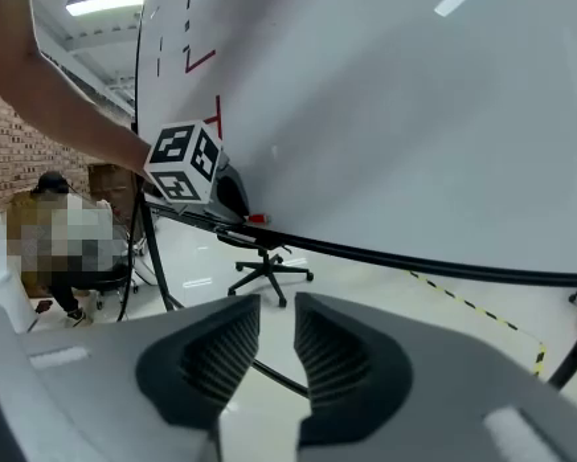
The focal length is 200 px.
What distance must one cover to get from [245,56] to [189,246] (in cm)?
224.3

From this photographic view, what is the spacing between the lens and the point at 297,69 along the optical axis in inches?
8.95

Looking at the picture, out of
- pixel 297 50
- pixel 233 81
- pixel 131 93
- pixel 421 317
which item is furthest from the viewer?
pixel 131 93

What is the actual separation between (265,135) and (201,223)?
246 mm

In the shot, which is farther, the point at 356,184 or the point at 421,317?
the point at 421,317

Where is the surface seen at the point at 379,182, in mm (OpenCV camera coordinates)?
(113, -58, 231)

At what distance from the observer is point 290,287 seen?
5.098ft

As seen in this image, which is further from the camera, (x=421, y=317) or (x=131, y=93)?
(x=131, y=93)

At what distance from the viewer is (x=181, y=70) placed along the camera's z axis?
0.352m

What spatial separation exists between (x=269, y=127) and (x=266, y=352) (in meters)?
1.250

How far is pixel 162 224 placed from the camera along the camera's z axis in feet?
8.759

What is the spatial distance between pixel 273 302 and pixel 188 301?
2.291ft

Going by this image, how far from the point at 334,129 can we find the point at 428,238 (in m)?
0.183

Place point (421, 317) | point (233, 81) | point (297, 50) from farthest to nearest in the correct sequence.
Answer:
point (421, 317)
point (233, 81)
point (297, 50)

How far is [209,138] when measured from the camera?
8.86 inches

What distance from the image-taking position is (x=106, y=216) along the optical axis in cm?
103.0

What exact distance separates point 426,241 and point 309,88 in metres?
0.254

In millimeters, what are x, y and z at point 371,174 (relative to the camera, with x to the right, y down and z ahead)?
(104, -68, 232)

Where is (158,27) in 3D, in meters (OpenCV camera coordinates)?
(-0.418, -0.635, 0.355)

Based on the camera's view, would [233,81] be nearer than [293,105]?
No

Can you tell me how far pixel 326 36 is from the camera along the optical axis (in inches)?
7.43

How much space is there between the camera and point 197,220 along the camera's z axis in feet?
1.415

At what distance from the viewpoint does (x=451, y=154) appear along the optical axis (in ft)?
0.578
